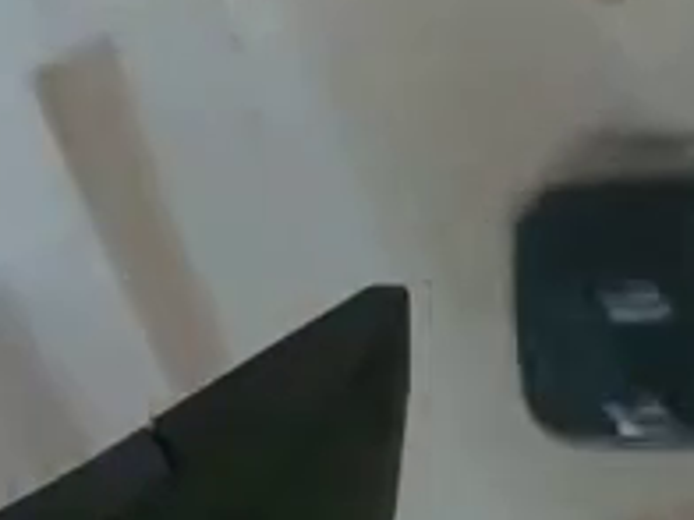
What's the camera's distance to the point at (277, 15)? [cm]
17.0 cm, roughly.
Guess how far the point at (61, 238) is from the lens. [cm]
The depth is 18.9 cm.
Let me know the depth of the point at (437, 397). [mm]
Maybe 177 mm.
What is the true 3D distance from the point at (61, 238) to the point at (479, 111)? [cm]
Roughly 7.0 cm.
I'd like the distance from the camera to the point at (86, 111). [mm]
Somewhere near 183 mm.
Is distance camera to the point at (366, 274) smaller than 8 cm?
No
